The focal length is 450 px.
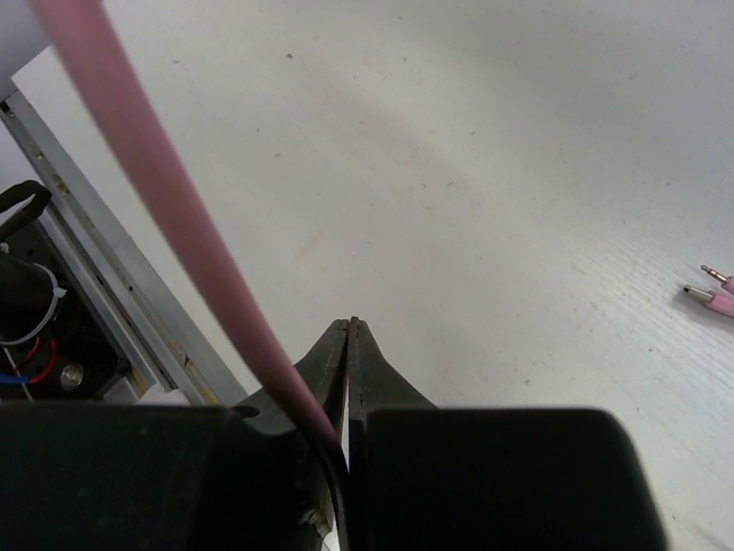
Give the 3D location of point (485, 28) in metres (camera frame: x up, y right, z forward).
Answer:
(0.206, 0.096, 0.362)

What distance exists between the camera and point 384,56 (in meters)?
0.374

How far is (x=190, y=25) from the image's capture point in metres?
0.443

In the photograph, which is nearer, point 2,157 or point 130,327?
point 130,327

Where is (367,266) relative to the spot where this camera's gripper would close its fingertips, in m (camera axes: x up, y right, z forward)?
(0.027, 0.006, 0.165)

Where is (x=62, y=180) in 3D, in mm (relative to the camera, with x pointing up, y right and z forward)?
(97, -291, 424)

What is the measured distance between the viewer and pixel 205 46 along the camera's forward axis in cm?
42.8

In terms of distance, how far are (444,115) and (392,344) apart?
0.592 ft

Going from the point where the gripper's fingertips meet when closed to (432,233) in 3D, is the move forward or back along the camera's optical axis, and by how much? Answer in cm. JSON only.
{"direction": "forward", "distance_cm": 16.2}

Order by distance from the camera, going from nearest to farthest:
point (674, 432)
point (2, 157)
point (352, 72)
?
point (674, 432), point (352, 72), point (2, 157)

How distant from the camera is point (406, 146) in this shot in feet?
1.116

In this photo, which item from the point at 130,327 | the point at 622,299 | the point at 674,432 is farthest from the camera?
the point at 130,327

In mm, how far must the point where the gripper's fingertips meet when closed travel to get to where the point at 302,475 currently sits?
98

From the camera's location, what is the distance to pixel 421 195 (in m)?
0.324

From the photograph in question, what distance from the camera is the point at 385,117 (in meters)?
0.353

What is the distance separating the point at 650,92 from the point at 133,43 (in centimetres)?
47.3

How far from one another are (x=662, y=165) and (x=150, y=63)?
45.4cm

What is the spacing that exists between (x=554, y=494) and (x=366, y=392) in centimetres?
5.9

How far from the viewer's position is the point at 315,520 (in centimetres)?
7.1

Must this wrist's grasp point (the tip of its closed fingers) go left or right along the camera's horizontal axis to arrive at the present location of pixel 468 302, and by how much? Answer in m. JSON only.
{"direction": "right", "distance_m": 0.071}

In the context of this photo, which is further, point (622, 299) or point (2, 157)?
point (2, 157)

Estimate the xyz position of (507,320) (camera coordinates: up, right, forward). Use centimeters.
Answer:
(-2.4, 8.8, 28.1)

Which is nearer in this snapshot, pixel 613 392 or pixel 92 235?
pixel 613 392

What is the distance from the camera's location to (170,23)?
1.481ft

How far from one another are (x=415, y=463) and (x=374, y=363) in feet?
0.244

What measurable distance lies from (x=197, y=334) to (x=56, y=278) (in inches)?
5.52

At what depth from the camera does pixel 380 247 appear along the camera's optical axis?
317 mm
